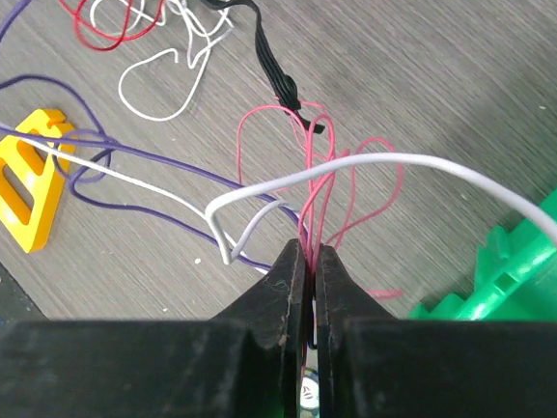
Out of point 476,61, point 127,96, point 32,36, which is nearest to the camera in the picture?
point 476,61

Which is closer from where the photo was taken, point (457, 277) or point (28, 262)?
point (457, 277)

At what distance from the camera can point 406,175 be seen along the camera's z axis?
0.254 m

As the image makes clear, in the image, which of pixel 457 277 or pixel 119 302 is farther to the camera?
pixel 119 302

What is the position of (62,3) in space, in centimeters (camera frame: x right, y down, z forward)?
(-17.0, -16.3, 34.4)

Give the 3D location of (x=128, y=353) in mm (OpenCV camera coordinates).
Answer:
(-12, 11, 34)

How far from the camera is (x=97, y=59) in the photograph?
1.117 feet

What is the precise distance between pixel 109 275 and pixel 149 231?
0.226ft

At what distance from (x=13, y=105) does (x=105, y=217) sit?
0.440 feet

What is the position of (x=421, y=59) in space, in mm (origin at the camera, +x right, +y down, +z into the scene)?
(84, -88, 236)

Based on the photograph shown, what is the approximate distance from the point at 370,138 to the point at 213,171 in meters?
0.121

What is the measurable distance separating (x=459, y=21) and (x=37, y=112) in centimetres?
33.0

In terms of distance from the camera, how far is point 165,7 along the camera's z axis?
0.303 metres

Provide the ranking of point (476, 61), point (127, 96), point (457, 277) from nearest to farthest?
point (476, 61) < point (457, 277) < point (127, 96)

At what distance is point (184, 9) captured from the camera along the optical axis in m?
0.297

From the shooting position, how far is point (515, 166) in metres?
0.225

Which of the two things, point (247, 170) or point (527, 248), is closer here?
point (527, 248)

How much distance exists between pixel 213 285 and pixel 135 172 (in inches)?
4.38

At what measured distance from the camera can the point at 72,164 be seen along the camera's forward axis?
378 millimetres

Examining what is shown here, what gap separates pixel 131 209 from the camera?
0.359 meters

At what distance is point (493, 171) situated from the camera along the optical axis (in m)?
0.231

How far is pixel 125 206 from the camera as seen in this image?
0.361 metres

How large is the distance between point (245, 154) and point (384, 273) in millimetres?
127
